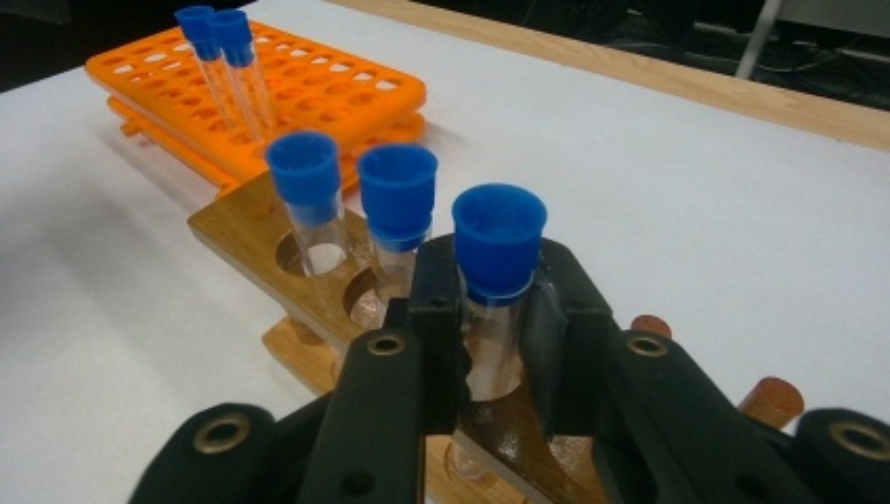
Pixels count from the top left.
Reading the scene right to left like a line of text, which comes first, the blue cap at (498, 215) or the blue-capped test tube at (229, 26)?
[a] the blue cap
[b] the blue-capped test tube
[a]
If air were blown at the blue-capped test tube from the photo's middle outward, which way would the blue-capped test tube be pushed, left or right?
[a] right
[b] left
[b]
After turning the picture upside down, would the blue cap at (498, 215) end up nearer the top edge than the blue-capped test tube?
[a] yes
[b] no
[a]
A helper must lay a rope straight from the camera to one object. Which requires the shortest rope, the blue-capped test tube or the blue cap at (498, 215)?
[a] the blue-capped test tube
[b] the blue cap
[b]
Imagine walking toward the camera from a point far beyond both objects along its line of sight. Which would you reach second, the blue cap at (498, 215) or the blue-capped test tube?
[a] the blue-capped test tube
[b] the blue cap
[b]
